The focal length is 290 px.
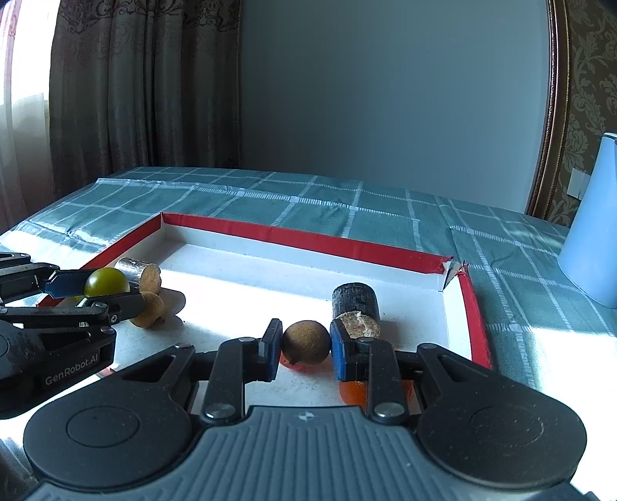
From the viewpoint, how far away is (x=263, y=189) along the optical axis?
18.90 inches

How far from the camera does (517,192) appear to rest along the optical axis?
776 millimetres

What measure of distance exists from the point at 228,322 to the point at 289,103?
1.094 metres

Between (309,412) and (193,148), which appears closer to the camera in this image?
(309,412)

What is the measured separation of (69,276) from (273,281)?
0.172 m

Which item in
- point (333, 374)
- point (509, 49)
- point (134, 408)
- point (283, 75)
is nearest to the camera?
point (134, 408)

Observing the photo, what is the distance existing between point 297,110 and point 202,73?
0.436m

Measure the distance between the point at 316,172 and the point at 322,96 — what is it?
318 millimetres

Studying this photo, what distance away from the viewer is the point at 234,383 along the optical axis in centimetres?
6.7

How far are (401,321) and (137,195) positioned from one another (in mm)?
472

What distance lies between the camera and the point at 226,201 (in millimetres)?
422

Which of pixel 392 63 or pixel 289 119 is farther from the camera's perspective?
pixel 289 119

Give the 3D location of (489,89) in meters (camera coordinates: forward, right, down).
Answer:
(0.682, 0.602, -0.548)

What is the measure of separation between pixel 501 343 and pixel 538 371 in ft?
0.146

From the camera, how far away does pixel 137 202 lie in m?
0.419

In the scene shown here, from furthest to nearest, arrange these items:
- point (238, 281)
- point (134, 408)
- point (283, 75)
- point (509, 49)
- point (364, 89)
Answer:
point (283, 75)
point (364, 89)
point (509, 49)
point (238, 281)
point (134, 408)

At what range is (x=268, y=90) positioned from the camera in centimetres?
108.0

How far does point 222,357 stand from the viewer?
0.263 ft

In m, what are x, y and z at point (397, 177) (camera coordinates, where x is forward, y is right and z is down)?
(1.004, 0.340, -0.294)

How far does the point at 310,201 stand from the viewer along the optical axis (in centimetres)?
42.7

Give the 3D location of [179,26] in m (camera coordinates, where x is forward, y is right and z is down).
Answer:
(0.704, -0.451, -0.822)

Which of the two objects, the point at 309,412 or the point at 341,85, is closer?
the point at 309,412

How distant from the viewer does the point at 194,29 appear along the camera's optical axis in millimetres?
829
